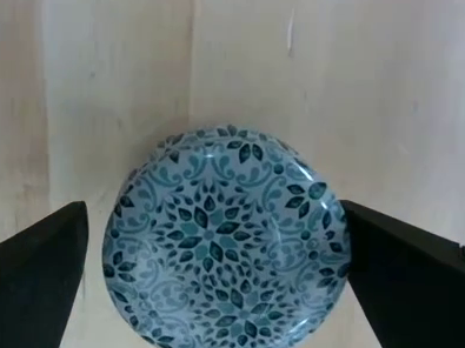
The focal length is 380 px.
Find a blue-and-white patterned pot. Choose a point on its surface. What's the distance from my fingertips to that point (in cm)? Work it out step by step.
Where the fingertips would meet: pixel (220, 223), depth ~ 10.9 cm
Blue-and-white patterned pot: pixel (227, 236), depth ~ 8.7 cm
Forward = object depth - fingertip depth = 8.7 - 10.9 = -2.2 cm
Right of the fingertips ~ -0.1 cm
Down from the fingertips ~ -0.1 cm
Distance = sqrt(forward**2 + right**2 + down**2) = sqrt((-2.2)**2 + (-0.1)**2 + (-0.1)**2) = 2.2 cm
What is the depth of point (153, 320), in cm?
9.3
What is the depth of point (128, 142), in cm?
12.2
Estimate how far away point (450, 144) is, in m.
0.122
